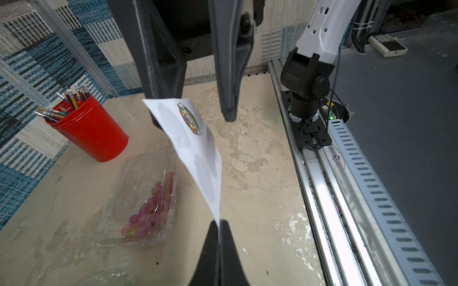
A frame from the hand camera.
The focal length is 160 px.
- Would you say the red pencil cup at pixel x=88, y=126 is left or right of the gripper?
- left
- Would a 6.5 in advance of the TCP along its approach vector fall short of the red pencil cup at pixel x=88, y=126? (Y/N)
- Y
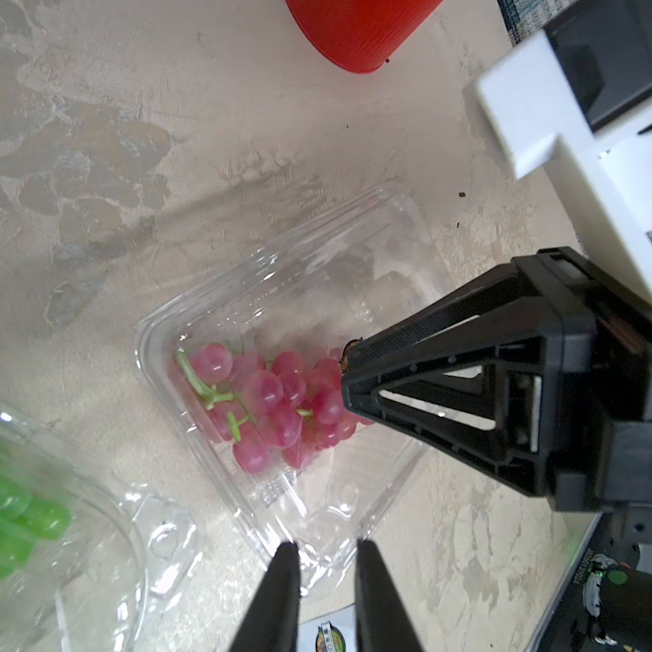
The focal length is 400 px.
- Would you say the red pencil cup at pixel x=356, y=20 is left or right of the gripper?
- right
- Would a 5 in advance of the TCP along its approach vector fall short of the red pencil cup at pixel x=356, y=20? (Y/N)
- Y
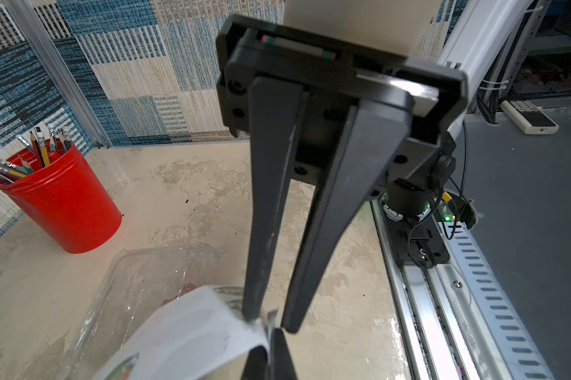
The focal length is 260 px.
- Would you say the red pencil cup at pixel x=62, y=196 is left or right of the gripper?
- left
- Would a 20 in advance of the TCP along its approach vector fall short of the red pencil cup at pixel x=62, y=196? (Y/N)
- N
